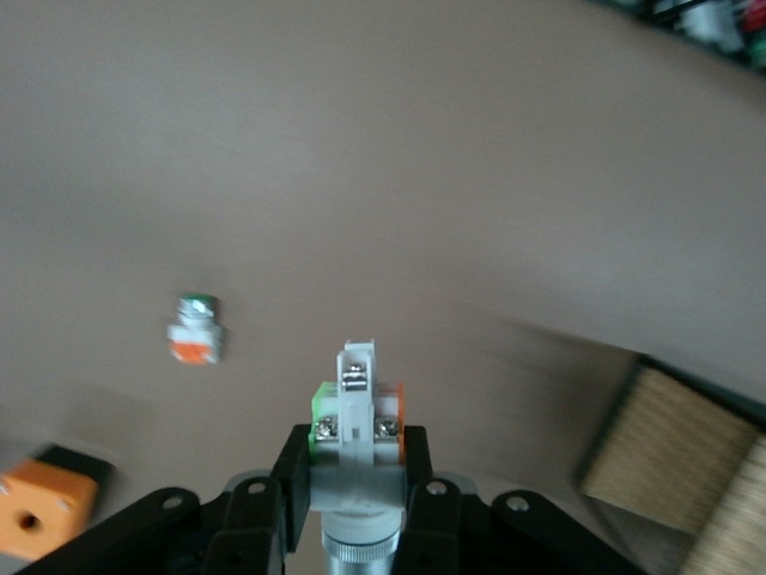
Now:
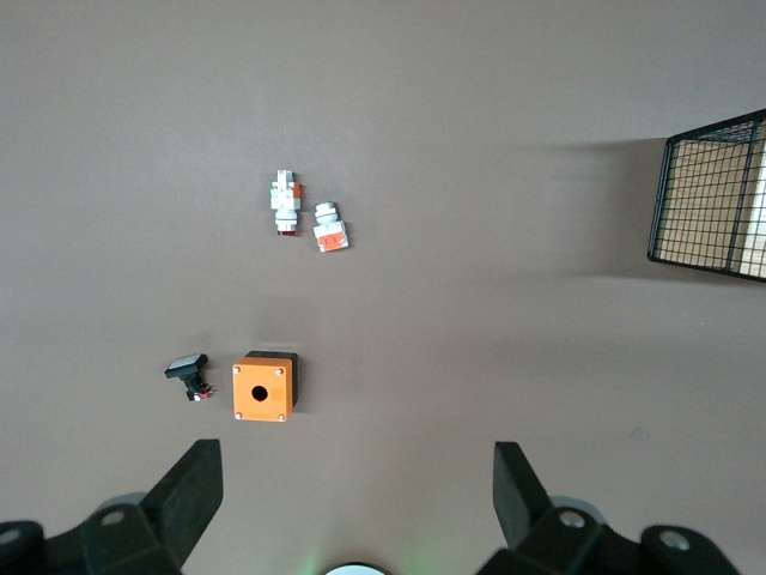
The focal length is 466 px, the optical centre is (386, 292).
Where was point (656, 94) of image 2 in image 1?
[643, 300]
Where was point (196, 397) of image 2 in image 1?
out of view
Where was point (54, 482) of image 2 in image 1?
out of view
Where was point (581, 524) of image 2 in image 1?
on the gripper
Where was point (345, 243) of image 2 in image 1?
[210, 357]
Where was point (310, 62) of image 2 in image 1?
[236, 111]
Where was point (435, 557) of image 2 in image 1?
out of view
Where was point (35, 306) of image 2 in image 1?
out of view
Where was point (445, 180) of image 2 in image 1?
[365, 317]
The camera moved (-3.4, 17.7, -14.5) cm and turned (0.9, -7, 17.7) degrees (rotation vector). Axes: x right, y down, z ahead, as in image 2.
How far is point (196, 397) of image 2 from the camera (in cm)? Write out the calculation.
Same point in image 1: out of view, so can't triangulate
Depth by eye ≈ 66.6 cm
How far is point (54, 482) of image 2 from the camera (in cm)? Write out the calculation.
Same point in image 1: out of view, so can't triangulate
Depth by eye ≈ 72.4 cm
